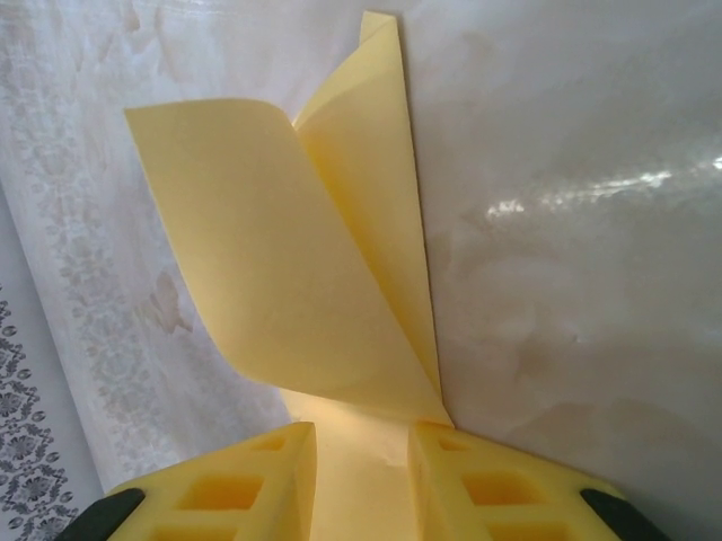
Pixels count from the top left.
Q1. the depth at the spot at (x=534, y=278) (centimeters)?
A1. It's 6.6 cm away.

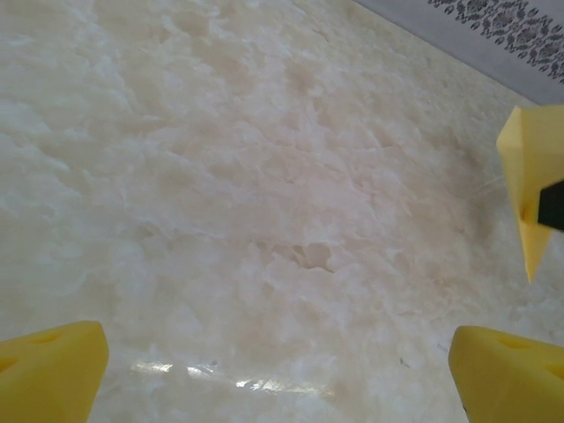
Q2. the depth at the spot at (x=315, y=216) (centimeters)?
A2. It's 34.1 cm away.

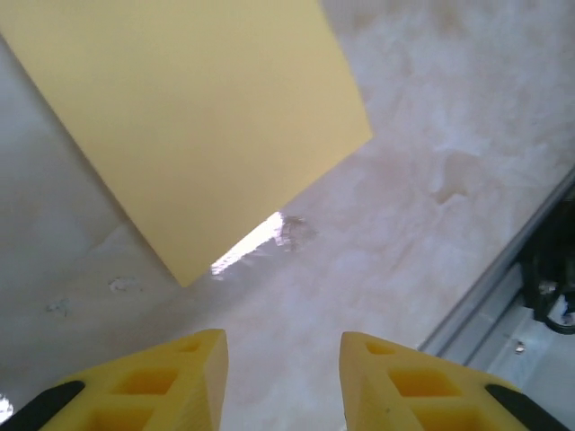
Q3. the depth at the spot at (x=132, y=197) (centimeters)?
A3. It's 9.9 cm away.

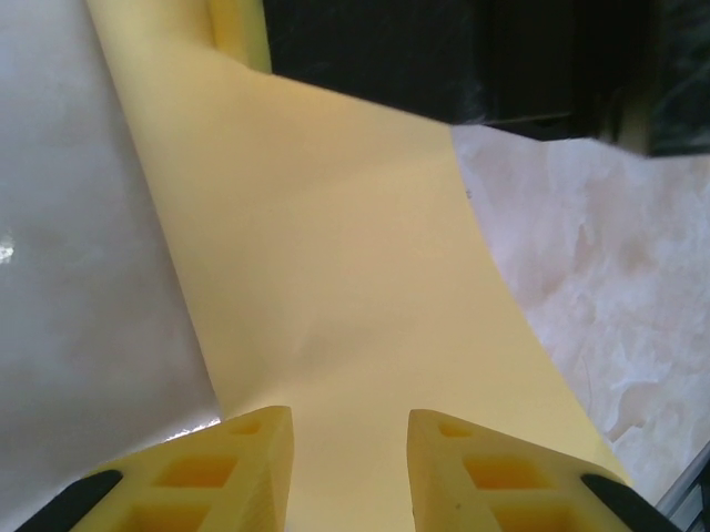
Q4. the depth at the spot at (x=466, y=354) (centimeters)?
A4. It's 15.5 cm away.

